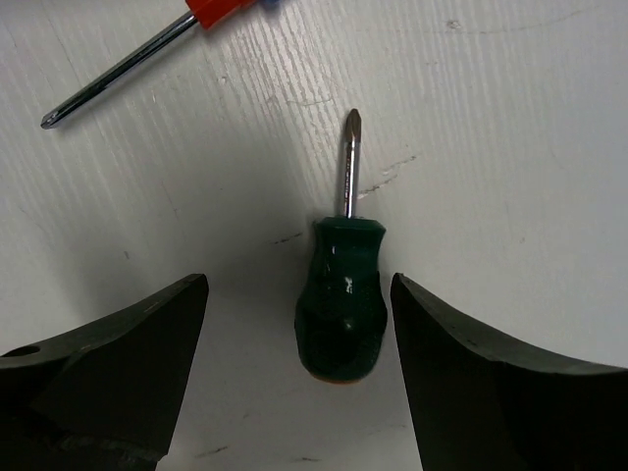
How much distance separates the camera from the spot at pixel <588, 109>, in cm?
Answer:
approx. 15.3cm
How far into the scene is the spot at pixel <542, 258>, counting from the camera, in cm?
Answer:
approx. 16.8cm
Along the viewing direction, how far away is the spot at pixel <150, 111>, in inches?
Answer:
approx. 5.3in
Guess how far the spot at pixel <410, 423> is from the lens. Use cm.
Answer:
approx. 18.1cm
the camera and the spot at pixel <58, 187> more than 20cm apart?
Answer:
no
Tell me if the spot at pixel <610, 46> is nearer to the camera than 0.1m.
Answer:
no
